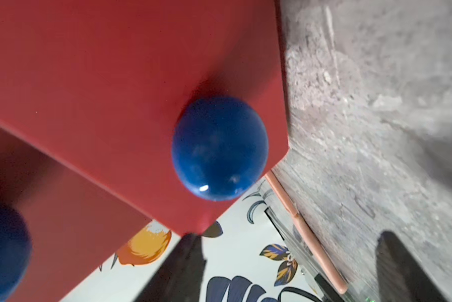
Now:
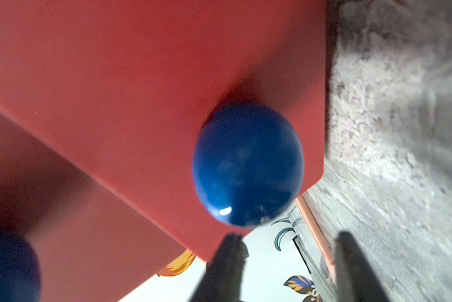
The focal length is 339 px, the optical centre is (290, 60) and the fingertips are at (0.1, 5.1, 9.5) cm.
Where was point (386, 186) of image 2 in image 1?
[317, 113]
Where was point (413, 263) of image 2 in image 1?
[349, 180]
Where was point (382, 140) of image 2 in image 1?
[306, 68]
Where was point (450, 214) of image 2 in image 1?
[360, 116]
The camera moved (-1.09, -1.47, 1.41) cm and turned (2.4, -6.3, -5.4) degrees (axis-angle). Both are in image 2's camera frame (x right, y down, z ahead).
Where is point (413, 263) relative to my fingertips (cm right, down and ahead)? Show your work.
Same point in image 1: (349, 180)
Lens distortion: small
Without the rotation = (349, 180) rotated by (-2.4, 6.3, 5.4) degrees = (377, 206)
Disparity in y = 206 - 263 = -57 px
Pixels from centre = 206 - 60 = 146 px
Depth = (focal length * move down - pixels from centre * move ahead) / disparity = (339 * (-1.47) - 146 * 1.41) / (-57) = (-498.33 - 205.86) / (-57) = -704.19 / (-57) = 12.4 cm
Right of the camera ~ 4.6 cm
Down from the camera ~ 7.0 cm
Offset = (right, down, depth) - fingertips = (4.6, 7.0, 12.4) - (0.1, 5.1, 9.5) = (4.5, 1.9, 2.9) cm
Would closing now pinch that exact spot? no
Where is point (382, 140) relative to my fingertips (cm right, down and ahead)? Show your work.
Same point in image 1: (306, 68)
Lens distortion: small
Without the rotation = (306, 68) rotated by (-2.4, 6.3, 5.4) degrees = (342, 86)
Disparity in y = 86 - 140 = -54 px
Pixels from centre = 86 - 60 = 26 px
Depth = (focal length * move down - pixels from centre * move ahead) / disparity = (339 * (-1.47) - 26 * 1.41) / (-54) = (-498.33 - 36.66) / (-54) = -534.99 / (-54) = 9.9 cm
Right of the camera = (x - centre x) * depth / focal length = (382 - 290) * 9.9 / 339 = 2.7 cm
Down from the camera = (y - centre y) * depth / focal length = (140 - 60) * 9.9 / 339 = 2.3 cm
Offset = (right, down, depth) - fingertips = (2.7, 2.3, 9.9) - (0.1, 5.1, 9.5) = (2.6, -2.8, 0.4) cm
Would closing now pinch that exact spot? no
